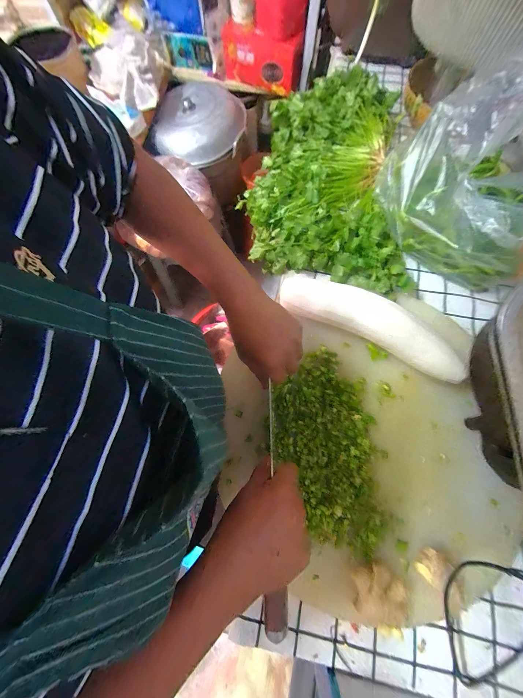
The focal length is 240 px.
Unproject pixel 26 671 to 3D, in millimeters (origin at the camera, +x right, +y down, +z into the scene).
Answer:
(-96, 132, 97)

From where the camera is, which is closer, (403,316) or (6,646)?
(6,646)

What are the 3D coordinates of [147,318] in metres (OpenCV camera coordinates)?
(-0.081, -0.022, 0.167)

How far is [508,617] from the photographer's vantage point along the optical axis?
0.965 ft

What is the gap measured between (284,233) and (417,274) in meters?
0.269

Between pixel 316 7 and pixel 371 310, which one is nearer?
pixel 371 310

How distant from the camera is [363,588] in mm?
281

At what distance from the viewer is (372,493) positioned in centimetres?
32.2

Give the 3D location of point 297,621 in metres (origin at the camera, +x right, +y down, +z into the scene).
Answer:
(0.044, 0.336, 0.291)

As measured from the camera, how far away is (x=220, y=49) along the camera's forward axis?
3.055 ft

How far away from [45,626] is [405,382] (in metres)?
0.420

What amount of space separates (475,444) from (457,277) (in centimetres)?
28.0

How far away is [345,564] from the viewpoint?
0.297m

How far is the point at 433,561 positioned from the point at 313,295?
36.7cm

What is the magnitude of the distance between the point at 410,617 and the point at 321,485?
0.166 metres

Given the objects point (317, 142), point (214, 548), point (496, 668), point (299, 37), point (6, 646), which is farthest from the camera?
point (299, 37)

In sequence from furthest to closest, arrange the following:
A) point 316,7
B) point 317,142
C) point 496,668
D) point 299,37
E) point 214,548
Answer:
point 299,37 → point 316,7 → point 317,142 → point 496,668 → point 214,548

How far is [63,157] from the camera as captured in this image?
0.167 meters

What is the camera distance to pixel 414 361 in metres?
0.346

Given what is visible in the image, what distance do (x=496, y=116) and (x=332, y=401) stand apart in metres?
0.455

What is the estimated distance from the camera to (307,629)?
289 millimetres

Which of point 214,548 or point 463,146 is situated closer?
point 214,548

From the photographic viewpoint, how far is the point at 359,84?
1.616ft
